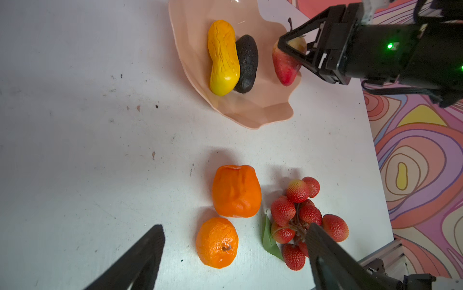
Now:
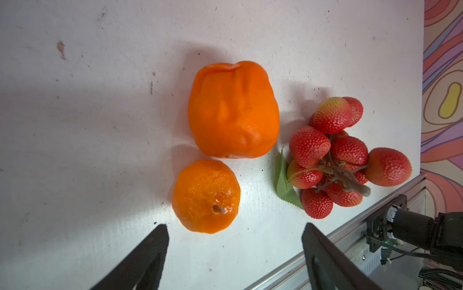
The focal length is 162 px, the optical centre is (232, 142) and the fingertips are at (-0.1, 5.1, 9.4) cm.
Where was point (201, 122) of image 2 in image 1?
[220, 196]
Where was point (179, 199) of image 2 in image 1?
[200, 242]
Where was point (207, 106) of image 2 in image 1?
[224, 188]
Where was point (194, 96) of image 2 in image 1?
[216, 181]
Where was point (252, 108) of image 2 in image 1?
[246, 191]
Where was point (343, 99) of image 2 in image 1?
[302, 181]
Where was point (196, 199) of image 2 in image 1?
[211, 243]
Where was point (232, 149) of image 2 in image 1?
[235, 212]
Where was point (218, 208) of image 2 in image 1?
[225, 249]
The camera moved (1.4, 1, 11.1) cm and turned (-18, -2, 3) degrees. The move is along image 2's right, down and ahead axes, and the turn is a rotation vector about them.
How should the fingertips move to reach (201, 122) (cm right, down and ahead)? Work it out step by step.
In image 1: (220, 196)
Lens distortion: small
Corrected for the turn = (220, 196) rotated by (18, 2, -3) degrees = (228, 144)
Parallax in x = 228 - 201 = 27 px
Pixels from centre = 228 - 232 = -4 px
Depth = (focal length * move right - pixels from centre * move ahead) / parallax = (162 * 1.4 - (-4) * 11.1) / 27 = (226.8 - (-44.4)) / 27 = 271.2 / 27 = 10.0 cm
Right of the camera = (x - centre x) * depth / focal length = (201 - 232) * 10.0 / 162 = -1.9 cm
Down from the camera = (y - centre y) * depth / focal length = (122 - 142) * 10.0 / 162 = -1.2 cm
Offset = (right, down, depth) - fingertips = (-1.9, -1.2, 10.0) - (-0.1, 5.1, 9.4) = (-1.8, -6.3, 0.6) cm
Between the fingers? no
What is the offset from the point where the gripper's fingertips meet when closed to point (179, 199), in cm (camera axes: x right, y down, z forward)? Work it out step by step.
In image 1: (200, 242)
Lens distortion: small
Corrected for the turn = (200, 242) rotated by (18, 2, -3) degrees = (213, 182)
Parallax in x = 213 - 179 = 34 px
Pixels from centre = 213 - 232 = -19 px
Depth = (focal length * move right - pixels from centre * move ahead) / parallax = (162 * 1.4 - (-19) * 11.1) / 34 = (226.8 - (-210.9)) / 34 = 437.7 / 34 = 12.9 cm
Right of the camera ~ -4.2 cm
Down from the camera ~ 4.2 cm
Offset = (right, down, depth) - fingertips = (-4.2, 4.2, 12.9) - (-0.1, 5.1, 9.4) = (-4.1, -0.9, 3.5) cm
Between the fingers? no
